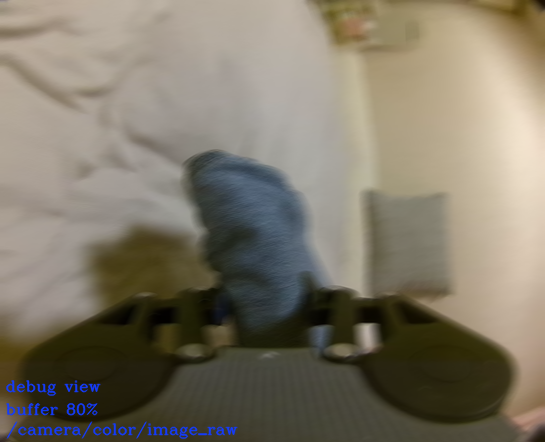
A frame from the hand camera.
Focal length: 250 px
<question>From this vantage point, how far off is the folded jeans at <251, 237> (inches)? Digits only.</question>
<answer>4.7</answer>
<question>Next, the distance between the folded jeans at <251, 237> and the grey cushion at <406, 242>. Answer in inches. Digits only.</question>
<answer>36.1</answer>
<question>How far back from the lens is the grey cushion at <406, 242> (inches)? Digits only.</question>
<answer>33.8</answer>
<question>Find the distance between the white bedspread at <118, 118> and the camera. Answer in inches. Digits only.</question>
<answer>8.9</answer>
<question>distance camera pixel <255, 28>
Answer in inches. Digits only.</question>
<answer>14.9</answer>
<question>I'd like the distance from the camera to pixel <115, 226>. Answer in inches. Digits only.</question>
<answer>8.7</answer>
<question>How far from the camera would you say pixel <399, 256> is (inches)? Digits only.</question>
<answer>33.7</answer>
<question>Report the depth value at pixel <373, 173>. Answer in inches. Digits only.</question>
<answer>39.5</answer>
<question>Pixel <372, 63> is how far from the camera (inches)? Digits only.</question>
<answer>50.5</answer>
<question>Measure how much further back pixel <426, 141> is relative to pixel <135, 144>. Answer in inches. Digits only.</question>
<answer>32.1</answer>
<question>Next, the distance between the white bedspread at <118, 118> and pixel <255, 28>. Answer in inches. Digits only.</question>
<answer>12.8</answer>
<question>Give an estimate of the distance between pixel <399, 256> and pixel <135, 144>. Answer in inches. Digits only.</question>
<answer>35.9</answer>
